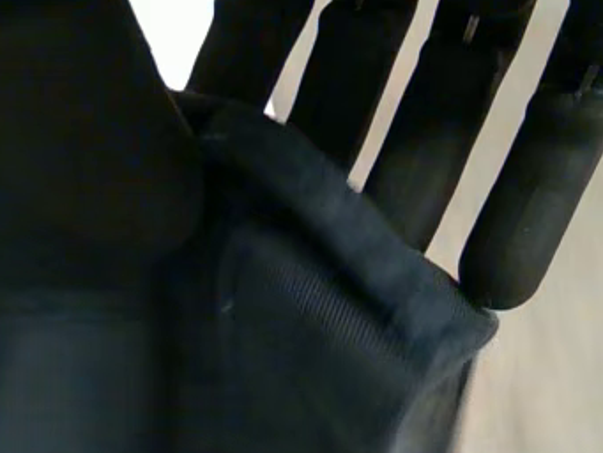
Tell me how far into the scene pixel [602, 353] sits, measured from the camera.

Estimated at 57.0 centimetres.

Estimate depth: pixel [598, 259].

Around 58.2 centimetres.

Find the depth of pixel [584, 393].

Depth: 57.0 centimetres.

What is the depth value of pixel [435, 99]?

Looks like 13.1 centimetres.

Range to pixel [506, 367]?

Around 59.5 centimetres.

